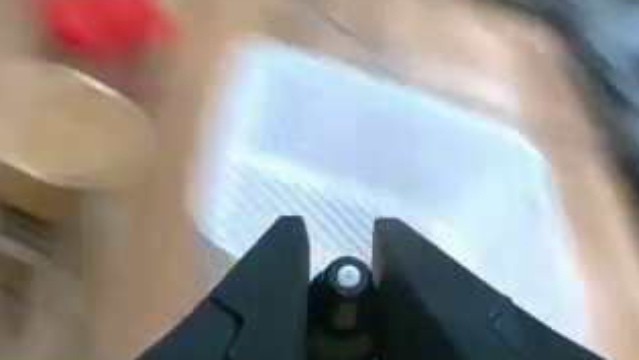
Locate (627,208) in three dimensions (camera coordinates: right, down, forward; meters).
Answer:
(0.253, 0.022, 0.560)

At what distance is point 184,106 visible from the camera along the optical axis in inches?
17.04

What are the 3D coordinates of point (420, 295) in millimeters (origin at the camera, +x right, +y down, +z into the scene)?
(11, 13, 78)

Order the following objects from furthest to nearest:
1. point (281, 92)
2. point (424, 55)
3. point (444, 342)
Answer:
point (424, 55) → point (281, 92) → point (444, 342)

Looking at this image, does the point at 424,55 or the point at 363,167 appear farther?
the point at 424,55

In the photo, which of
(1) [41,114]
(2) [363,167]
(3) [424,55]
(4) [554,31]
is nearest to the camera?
(1) [41,114]

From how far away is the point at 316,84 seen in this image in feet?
1.284

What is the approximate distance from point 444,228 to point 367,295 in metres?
0.356

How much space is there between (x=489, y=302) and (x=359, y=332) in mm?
30

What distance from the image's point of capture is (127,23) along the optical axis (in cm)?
34.2

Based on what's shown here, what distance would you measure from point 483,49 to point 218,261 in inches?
16.97

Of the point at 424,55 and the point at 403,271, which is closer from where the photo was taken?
the point at 403,271

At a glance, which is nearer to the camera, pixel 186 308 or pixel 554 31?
pixel 186 308

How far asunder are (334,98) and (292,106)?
2.7cm

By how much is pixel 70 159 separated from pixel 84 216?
0.084 feet

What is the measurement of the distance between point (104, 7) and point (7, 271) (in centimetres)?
14.6

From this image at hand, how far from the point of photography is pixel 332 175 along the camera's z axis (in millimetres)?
437

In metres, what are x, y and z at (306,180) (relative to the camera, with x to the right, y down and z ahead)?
(-0.009, -0.001, 0.431)

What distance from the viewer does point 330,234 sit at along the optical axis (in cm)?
41.3

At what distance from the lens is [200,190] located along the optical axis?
397 millimetres

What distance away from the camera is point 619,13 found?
297.1 cm

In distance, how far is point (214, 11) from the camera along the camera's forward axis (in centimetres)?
50.7

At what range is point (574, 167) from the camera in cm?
56.5
